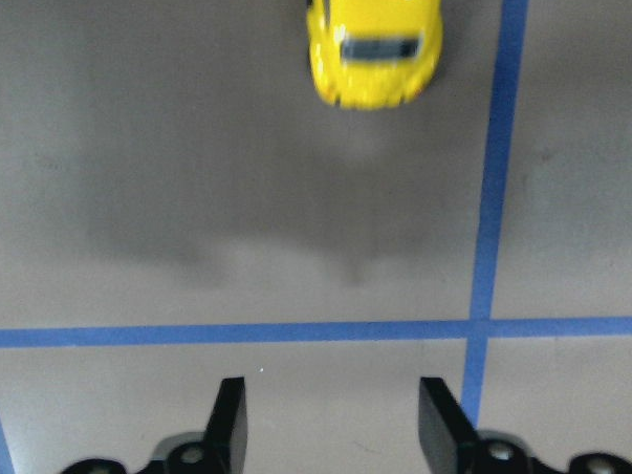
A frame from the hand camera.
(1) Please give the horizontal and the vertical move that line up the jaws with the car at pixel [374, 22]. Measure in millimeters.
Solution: right by 11; up by 121
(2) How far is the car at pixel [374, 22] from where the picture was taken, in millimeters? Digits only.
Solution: 150
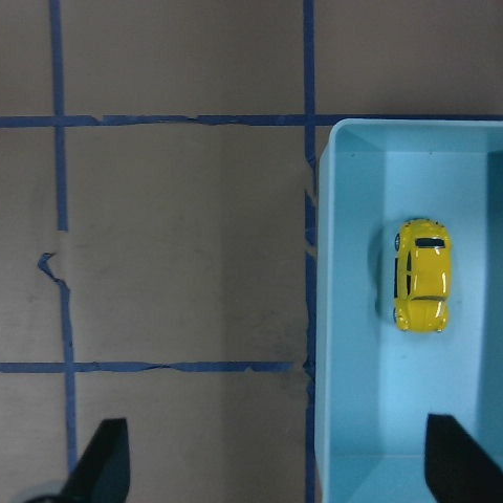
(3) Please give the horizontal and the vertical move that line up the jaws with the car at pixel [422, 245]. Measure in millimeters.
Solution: right by 152; up by 38
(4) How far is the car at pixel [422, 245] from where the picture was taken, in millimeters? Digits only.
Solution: 432
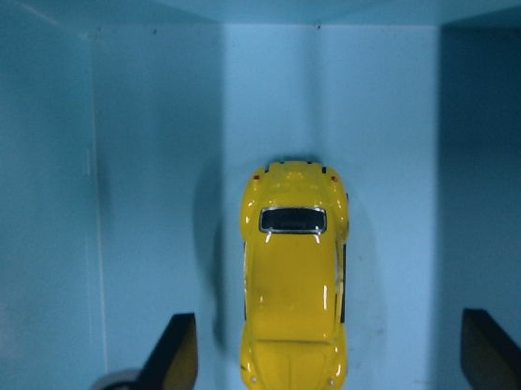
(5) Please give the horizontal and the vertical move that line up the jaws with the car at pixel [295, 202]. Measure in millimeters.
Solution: left by 12; up by 42
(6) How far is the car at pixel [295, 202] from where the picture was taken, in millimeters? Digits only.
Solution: 176
